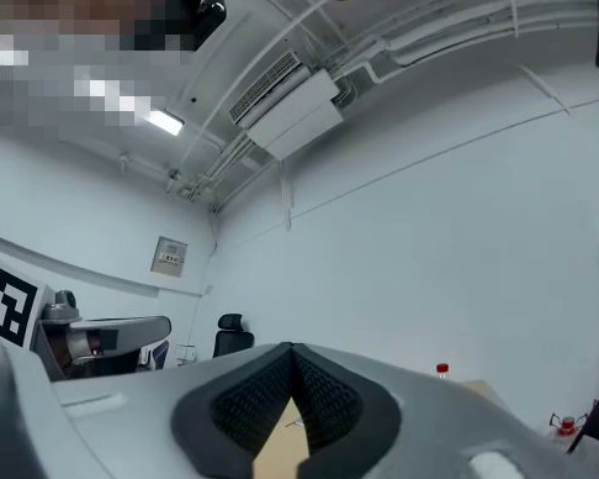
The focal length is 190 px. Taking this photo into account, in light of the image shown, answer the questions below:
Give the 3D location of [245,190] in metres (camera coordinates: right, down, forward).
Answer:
(-0.798, -0.737, 2.704)

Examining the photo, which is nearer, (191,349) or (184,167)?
(191,349)

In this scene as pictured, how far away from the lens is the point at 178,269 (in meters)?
2.407

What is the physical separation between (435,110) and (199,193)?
307.8 cm

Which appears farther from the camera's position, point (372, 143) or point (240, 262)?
point (240, 262)

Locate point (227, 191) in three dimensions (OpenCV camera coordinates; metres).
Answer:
(-1.150, -0.774, 2.851)

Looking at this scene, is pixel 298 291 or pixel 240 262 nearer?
pixel 298 291

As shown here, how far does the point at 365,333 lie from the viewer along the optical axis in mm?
1015

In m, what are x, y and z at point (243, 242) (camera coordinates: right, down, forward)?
(-0.713, 0.034, 2.310)

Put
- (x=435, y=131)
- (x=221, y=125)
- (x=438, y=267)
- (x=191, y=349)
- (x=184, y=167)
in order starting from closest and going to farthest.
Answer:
(x=438, y=267)
(x=435, y=131)
(x=221, y=125)
(x=191, y=349)
(x=184, y=167)

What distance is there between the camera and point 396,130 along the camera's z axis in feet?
4.422

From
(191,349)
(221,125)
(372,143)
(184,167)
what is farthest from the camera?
(184,167)

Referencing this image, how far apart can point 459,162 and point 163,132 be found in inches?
116.84

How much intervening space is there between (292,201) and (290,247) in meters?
0.511

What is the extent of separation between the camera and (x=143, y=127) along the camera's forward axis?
1725 millimetres

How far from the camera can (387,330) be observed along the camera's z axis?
941 mm

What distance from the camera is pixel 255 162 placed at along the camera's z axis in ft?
7.748

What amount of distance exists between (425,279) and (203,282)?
9.222 feet

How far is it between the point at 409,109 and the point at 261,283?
82.91 inches

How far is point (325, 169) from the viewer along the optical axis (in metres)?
1.745

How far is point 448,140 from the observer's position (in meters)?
1.027

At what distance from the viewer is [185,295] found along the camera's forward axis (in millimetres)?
2381

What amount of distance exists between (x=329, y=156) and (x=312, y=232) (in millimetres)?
813
